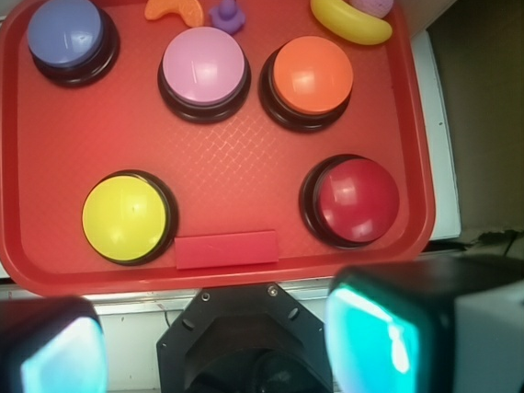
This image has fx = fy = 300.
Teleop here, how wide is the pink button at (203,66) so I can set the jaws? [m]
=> Roughly 0.073 meters.
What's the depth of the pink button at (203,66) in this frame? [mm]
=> Roughly 255 millimeters.
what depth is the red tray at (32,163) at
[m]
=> Roughly 0.281 meters.
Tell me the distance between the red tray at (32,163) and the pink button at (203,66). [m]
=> Roughly 0.184 meters.
